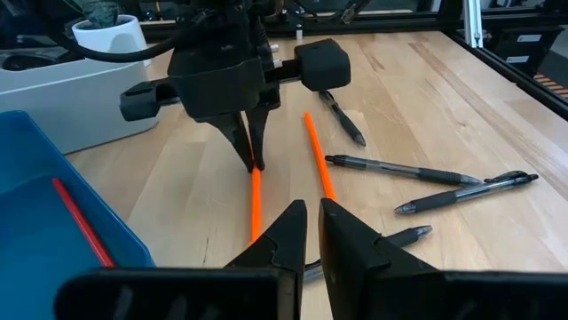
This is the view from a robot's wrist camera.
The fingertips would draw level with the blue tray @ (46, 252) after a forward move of 85 mm.
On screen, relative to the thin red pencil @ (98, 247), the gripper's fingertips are higher.
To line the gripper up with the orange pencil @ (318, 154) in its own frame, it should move 21 mm right and 37 mm down.
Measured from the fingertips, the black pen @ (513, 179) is 240 mm away.
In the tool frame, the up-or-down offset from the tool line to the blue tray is 85 mm down.
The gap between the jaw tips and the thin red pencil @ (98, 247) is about 191 mm.
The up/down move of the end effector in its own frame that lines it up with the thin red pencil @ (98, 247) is 78 mm down.
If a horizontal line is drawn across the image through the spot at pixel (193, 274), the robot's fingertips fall above it.
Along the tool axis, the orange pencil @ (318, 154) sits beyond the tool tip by 183 mm.
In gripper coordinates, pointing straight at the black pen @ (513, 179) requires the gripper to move down.
